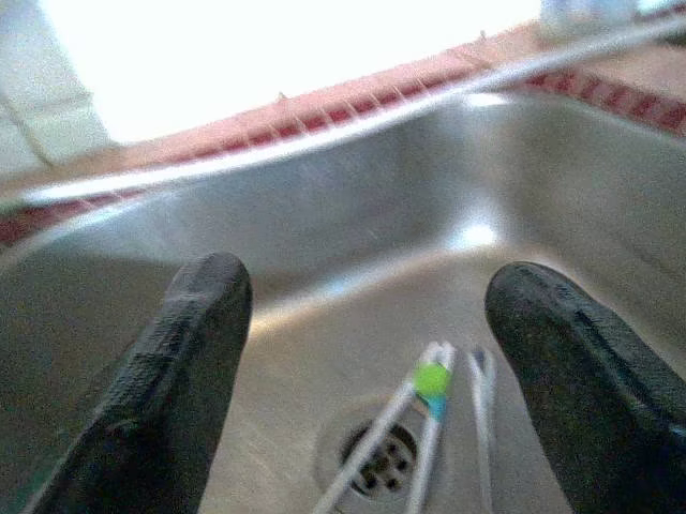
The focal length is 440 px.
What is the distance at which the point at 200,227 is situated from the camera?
0.295 metres

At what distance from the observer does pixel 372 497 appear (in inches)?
9.98

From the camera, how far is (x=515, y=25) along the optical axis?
1.235 ft

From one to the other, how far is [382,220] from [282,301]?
103 mm

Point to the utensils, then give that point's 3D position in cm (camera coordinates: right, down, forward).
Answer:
(429, 419), at (5.3, 10.5, 27.8)

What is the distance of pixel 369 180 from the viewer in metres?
0.317

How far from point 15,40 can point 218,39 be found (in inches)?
5.04

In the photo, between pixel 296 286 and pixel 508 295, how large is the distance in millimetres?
265

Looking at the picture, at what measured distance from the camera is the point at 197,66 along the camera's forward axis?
1.050 ft

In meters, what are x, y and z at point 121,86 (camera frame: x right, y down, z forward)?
(-0.165, -0.125, 0.310)

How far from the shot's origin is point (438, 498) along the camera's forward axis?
0.806ft

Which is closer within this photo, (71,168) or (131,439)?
(131,439)

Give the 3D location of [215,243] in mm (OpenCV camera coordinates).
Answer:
(-93, -10, 305)

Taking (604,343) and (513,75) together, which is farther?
(513,75)

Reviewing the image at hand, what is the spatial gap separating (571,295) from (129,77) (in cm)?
33.5

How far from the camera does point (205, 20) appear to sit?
307mm

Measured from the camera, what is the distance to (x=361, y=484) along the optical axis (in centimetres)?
26.1

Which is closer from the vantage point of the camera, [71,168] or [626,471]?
[626,471]
